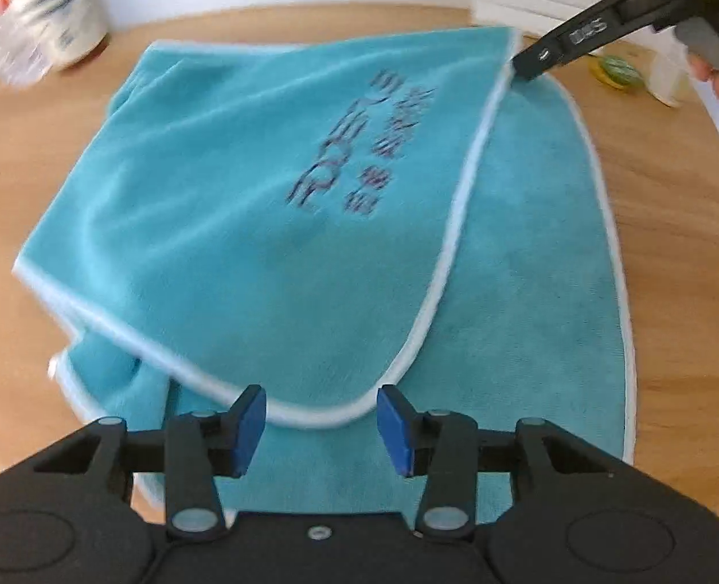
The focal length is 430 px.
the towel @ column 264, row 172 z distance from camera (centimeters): 25.7
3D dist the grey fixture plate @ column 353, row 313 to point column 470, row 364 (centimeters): grey fixture plate not visible
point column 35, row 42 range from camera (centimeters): 32.7
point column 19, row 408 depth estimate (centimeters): 21.1
